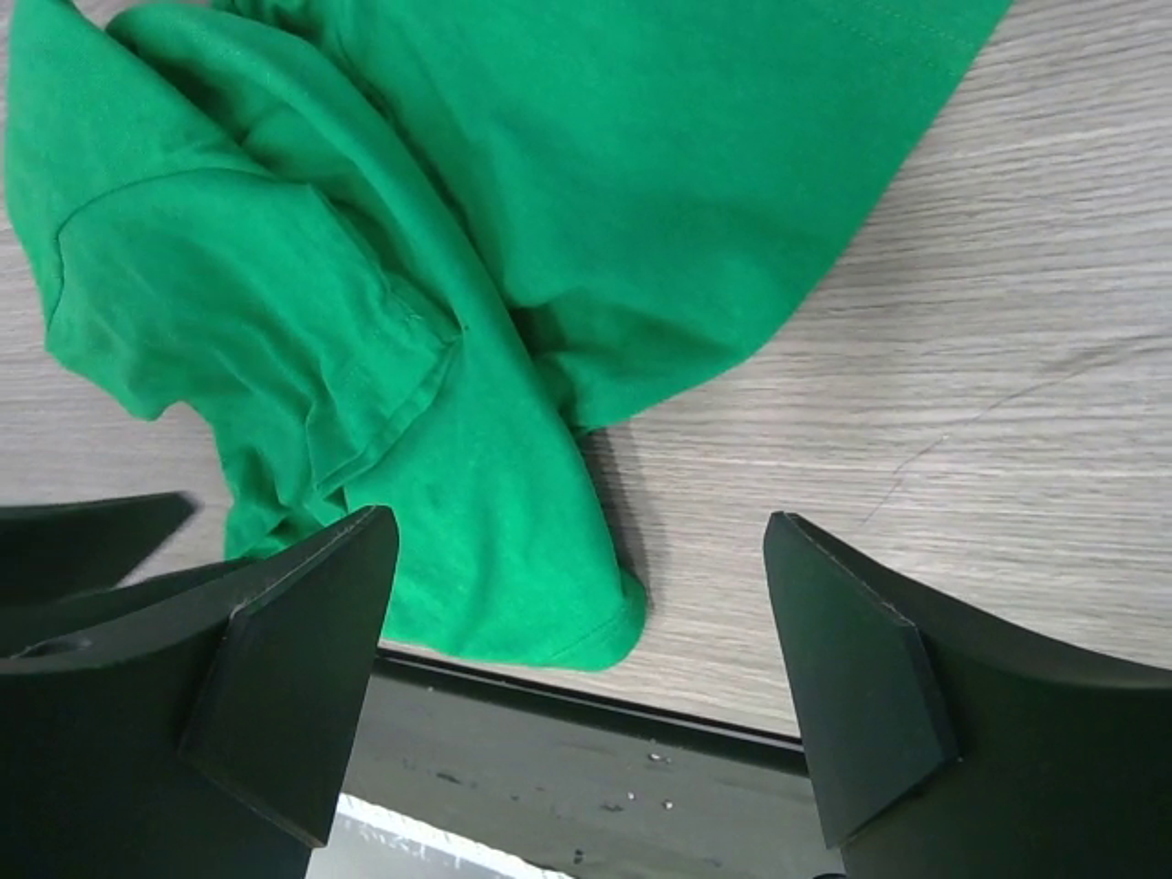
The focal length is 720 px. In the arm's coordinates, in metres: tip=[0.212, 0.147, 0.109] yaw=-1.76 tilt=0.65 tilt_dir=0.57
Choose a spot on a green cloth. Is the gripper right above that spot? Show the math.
Green cloth: pixel (416, 238)
Going straight down, the gripper lands at: (722, 386)
Offset right in the image ≈ -0.088 m
Offset up in the image ≈ 0.044 m
Image right, in the arm's axes = (cos(yaw), sin(yaw)) = (cos(-1.76), sin(-1.76)) = (-0.188, -0.982)
Image up, in the arm's axes = (-sin(yaw), cos(yaw)) = (0.982, -0.188)
Move = offset right × image right + offset up × image up = -0.088 × (-0.188, -0.982) + 0.044 × (0.982, -0.188) = (0.060, 0.078) m
Target = tip + move = (0.212, 0.147) + (0.060, 0.078) = (0.272, 0.225) m
Length of the move = √(0.060² + 0.078²) = 0.098 m
Lined up (within 0.02 m)? 0.098 ≥ 0.02, so no
